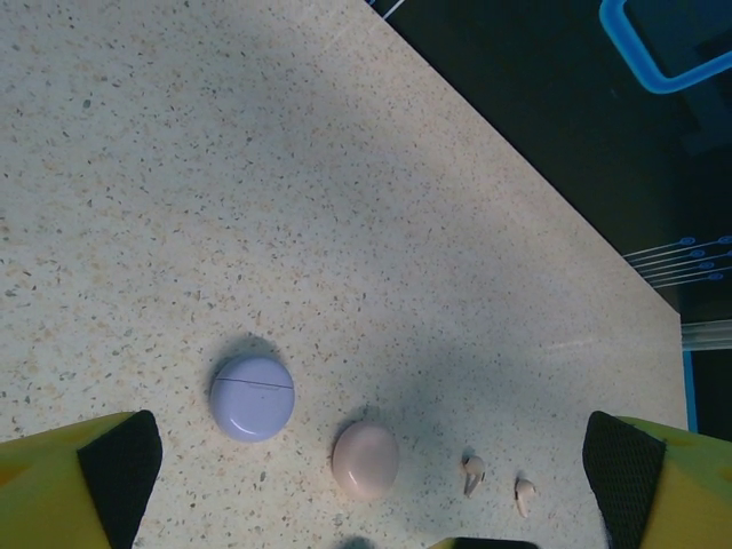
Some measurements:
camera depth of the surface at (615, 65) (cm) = 41.9
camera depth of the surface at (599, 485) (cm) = 8.7
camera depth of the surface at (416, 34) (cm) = 43.6
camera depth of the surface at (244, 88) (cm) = 31.0
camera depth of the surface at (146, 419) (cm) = 9.2
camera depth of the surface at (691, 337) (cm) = 79.9
